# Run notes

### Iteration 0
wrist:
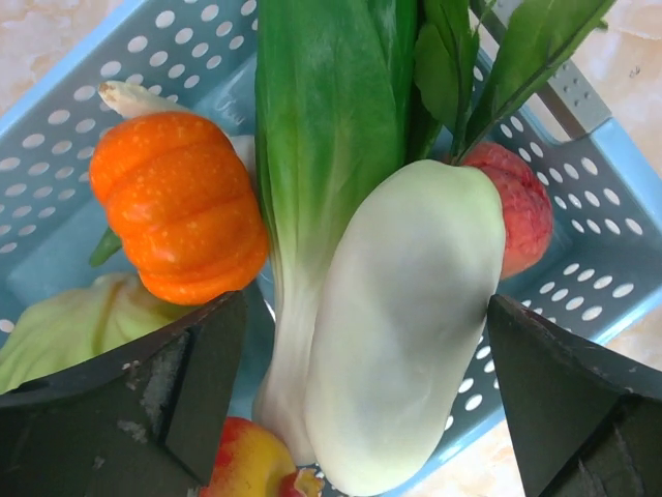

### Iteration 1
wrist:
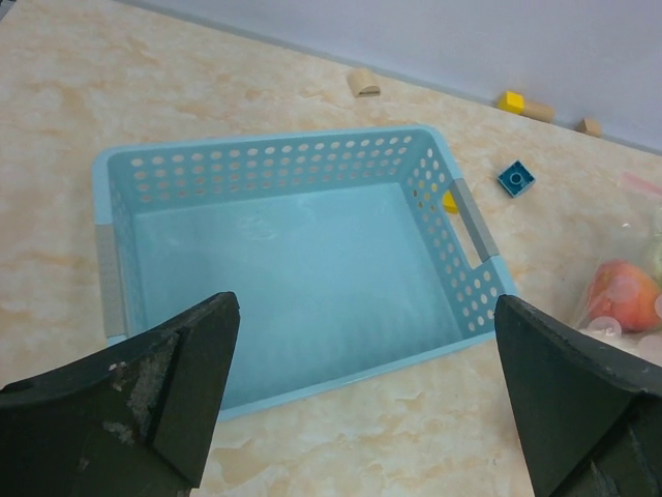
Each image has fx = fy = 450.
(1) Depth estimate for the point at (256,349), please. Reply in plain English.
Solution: About 37.5 centimetres from the camera.
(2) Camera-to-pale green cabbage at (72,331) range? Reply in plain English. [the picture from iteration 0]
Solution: 19.2 centimetres from the camera.
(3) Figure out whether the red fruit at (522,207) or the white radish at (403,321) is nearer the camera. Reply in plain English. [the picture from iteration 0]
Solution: The nearer one is the white radish.
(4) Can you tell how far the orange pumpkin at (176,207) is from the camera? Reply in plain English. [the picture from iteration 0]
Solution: It's roughly 16.2 centimetres from the lens.
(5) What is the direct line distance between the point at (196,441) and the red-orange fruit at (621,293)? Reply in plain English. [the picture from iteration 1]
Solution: Straight line: 41.4 centimetres.
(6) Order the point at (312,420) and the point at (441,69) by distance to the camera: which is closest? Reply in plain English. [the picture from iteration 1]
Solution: It's the point at (312,420).
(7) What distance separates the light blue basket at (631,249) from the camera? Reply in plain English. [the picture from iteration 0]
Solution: About 17.4 centimetres from the camera.
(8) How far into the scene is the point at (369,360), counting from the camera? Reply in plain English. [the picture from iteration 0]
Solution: I'd say 14.6 centimetres.
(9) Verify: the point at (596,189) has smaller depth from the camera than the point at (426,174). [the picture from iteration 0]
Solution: no
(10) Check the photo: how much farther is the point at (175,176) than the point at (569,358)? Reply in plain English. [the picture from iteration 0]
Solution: The point at (175,176) is 7.6 centimetres farther back.
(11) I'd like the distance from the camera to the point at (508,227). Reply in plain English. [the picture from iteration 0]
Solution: It's about 17.3 centimetres away.
